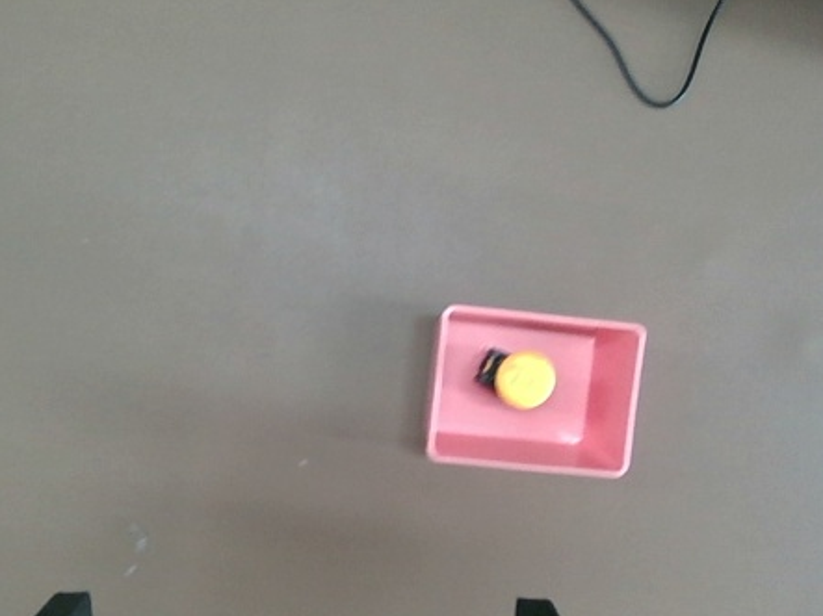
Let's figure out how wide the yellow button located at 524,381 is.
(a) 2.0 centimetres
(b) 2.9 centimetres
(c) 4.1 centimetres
c
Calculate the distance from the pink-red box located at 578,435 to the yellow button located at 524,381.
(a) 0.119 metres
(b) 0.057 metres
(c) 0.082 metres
a
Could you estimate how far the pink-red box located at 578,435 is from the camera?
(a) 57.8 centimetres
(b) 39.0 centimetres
a
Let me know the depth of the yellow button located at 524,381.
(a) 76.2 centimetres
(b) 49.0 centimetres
b
